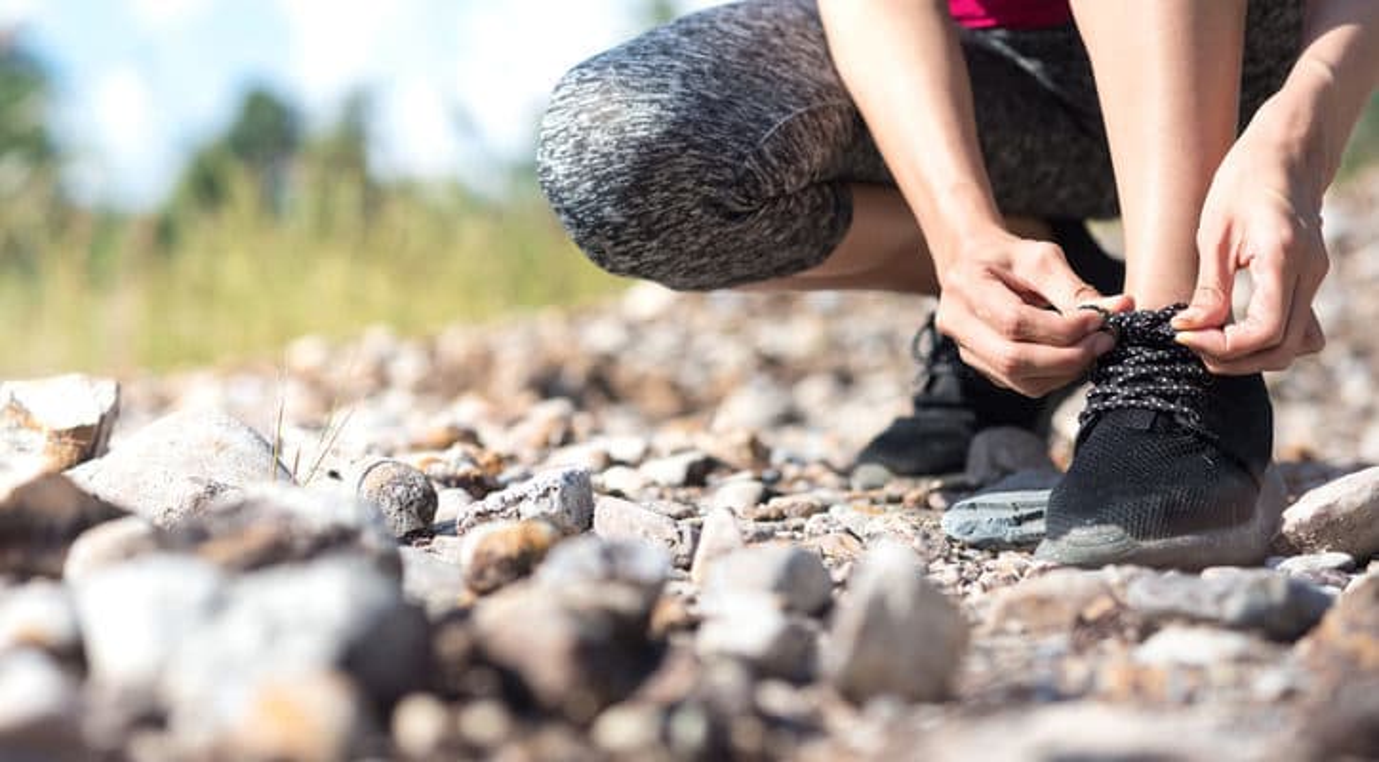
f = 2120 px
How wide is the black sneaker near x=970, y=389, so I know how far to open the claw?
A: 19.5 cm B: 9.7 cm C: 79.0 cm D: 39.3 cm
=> B
